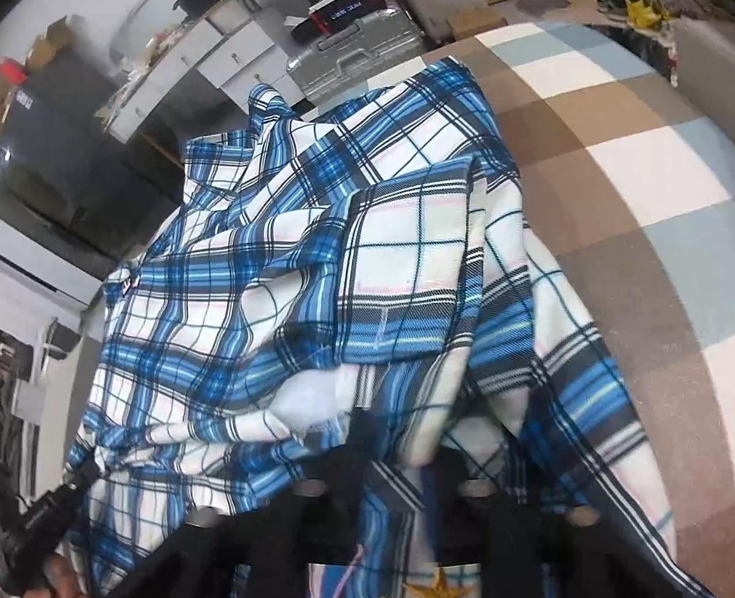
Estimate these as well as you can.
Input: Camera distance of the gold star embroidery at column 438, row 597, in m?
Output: 0.093
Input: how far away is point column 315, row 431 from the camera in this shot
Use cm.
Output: 14.7
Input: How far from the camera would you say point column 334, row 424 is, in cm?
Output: 14.3
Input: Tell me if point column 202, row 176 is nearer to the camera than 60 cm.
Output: yep
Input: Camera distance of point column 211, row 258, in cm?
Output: 25.1
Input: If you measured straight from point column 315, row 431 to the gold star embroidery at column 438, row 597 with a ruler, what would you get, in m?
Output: 0.088
